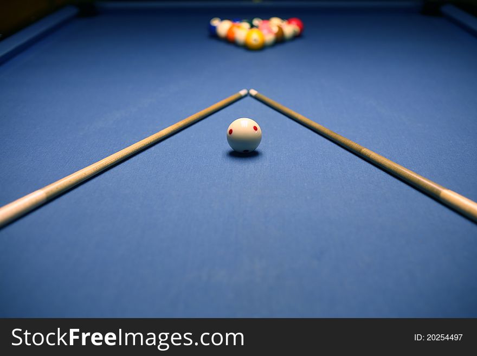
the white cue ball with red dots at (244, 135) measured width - 0.060 m
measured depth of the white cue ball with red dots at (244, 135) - 0.920 m
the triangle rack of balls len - 0.261 m
